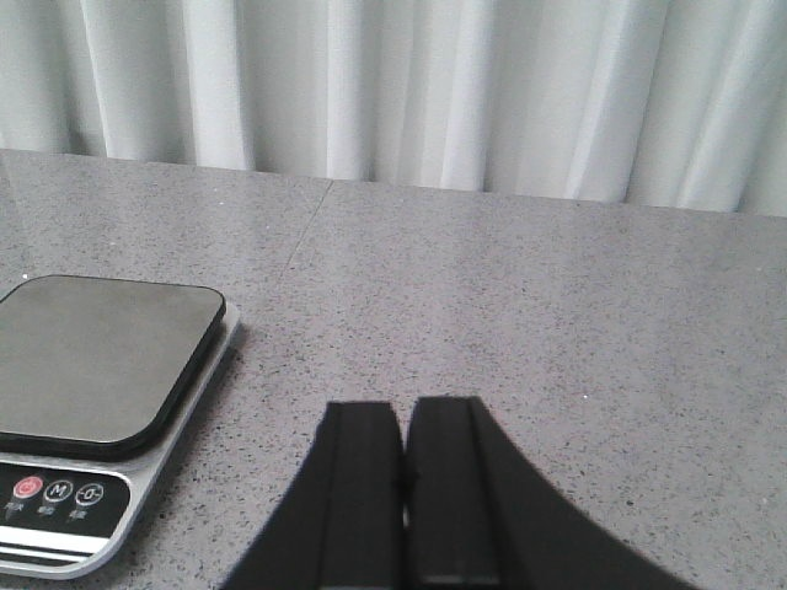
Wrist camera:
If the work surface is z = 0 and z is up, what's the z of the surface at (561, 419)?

0 inches

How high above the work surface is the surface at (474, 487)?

7 inches

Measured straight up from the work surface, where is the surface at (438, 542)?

7 inches

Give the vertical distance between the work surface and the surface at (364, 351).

0 inches

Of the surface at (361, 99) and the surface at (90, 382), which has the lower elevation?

the surface at (90, 382)

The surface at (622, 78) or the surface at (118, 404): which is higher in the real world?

the surface at (622, 78)

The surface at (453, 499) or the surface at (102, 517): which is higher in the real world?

the surface at (453, 499)

